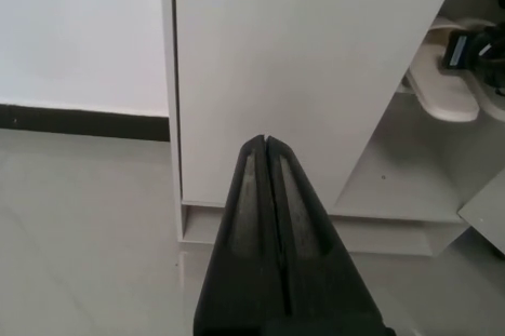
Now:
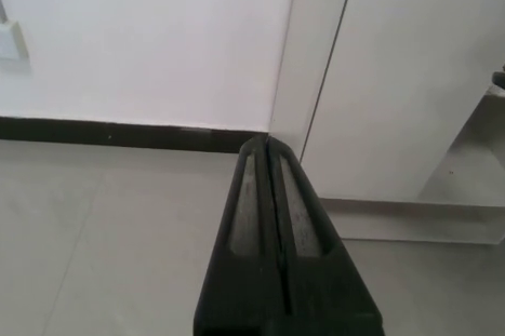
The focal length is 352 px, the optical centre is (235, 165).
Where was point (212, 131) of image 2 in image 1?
[123, 116]
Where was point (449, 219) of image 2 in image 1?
[385, 226]
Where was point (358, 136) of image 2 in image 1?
[233, 139]
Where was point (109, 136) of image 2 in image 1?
[10, 119]
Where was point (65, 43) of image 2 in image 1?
out of view
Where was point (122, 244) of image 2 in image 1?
[1, 244]
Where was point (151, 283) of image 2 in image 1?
[22, 290]
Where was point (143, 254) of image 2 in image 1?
[21, 256]
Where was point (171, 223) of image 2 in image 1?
[61, 220]
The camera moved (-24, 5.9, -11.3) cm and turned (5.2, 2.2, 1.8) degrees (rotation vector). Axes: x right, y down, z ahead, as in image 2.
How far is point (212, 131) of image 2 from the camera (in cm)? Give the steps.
In image 1: (123, 116)
Lens distortion: small
Without the rotation = (123, 116) rotated by (-5.2, -2.2, -1.8) degrees = (108, 152)
Shift in x = 108 - 212 = -104 px
Pixels from centre = 108 - 235 = -127 px
Depth = (focal length × move right - pixels from centre × move ahead) / shift = (352 × (-24) - (-127) × (-11.3)) / (-104) = (-8448 - 1435.1) / (-104) = -9883.1 / (-104) = 95.0 cm
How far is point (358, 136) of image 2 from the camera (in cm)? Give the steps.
In image 1: (233, 139)
Lens distortion: small
Without the rotation = (233, 139) rotated by (-5.2, -2.2, -1.8) degrees = (219, 171)
Shift in x = 219 - 358 = -139 px
Pixels from centre = 219 - 235 = -16 px
Depth = (focal length × move right - pixels from centre × move ahead) / shift = (352 × (-24) - (-16) × (-11.3)) / (-139) = (-8448 - 180.8) / (-139) = -8628.8 / (-139) = 62.1 cm
